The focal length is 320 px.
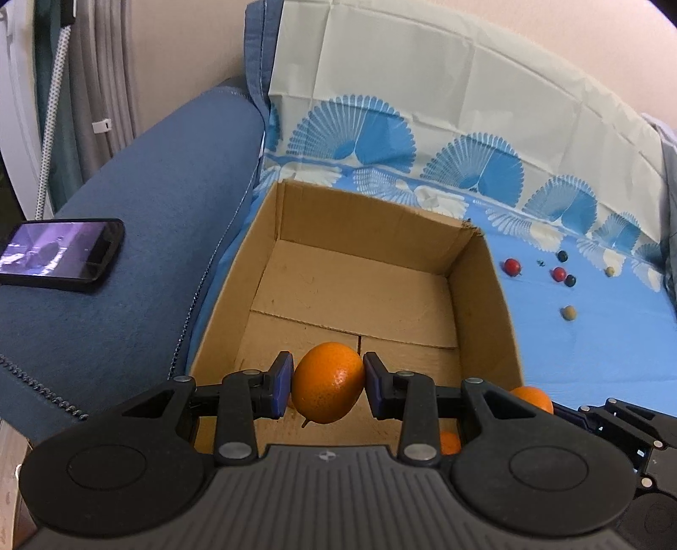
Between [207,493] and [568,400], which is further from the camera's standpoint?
[568,400]

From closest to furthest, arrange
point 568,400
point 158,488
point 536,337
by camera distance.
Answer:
point 158,488 < point 568,400 < point 536,337

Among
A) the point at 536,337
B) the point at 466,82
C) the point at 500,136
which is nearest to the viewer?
the point at 536,337

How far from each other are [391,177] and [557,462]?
67.0 cm

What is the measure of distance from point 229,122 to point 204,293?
0.30 metres

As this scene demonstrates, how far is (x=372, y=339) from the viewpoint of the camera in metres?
0.37

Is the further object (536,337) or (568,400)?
(536,337)

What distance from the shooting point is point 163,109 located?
2.470 ft

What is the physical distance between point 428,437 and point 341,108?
63.3 cm

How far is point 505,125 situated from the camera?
56.0cm

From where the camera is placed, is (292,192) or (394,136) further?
(394,136)

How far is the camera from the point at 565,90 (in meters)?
0.48

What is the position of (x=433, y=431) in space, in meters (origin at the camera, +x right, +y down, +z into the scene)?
(0.025, 0.036, 0.067)

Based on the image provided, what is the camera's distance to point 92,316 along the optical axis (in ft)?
0.64

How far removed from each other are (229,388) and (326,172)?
62.1 cm

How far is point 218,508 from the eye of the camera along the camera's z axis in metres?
0.04

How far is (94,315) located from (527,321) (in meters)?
0.59

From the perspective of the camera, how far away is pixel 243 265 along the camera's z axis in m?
0.30

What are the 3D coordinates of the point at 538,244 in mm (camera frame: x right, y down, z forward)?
(483, -89, 611)

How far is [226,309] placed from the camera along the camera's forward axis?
0.885 ft

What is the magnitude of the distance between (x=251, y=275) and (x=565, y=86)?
2.635 ft

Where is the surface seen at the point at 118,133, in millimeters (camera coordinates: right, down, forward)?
(-605, -427, 676)

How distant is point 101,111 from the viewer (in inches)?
19.83
